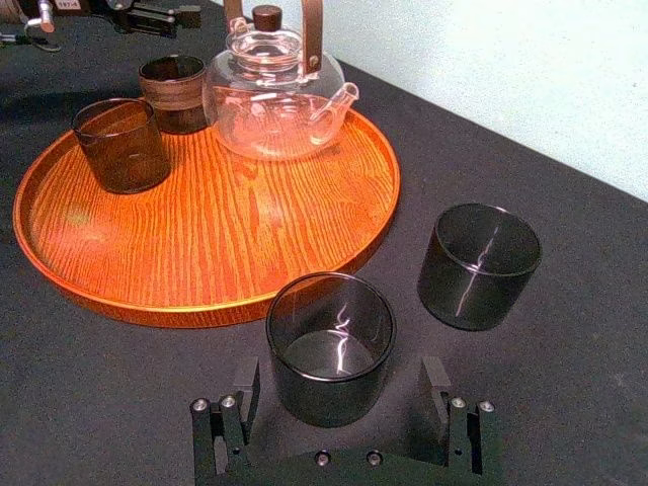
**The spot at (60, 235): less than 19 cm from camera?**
no

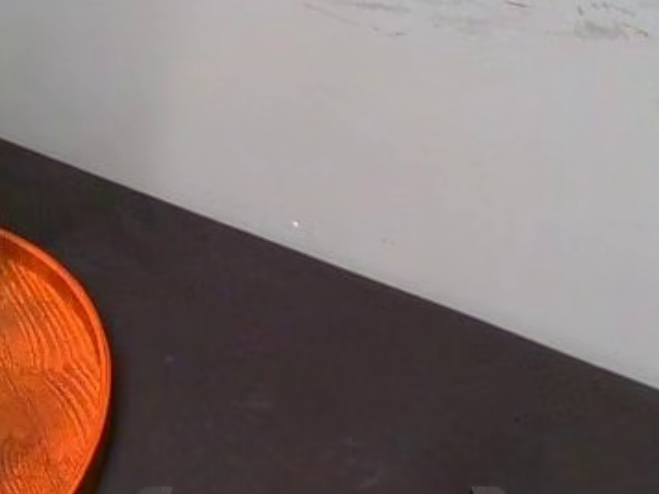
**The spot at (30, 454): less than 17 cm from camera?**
no

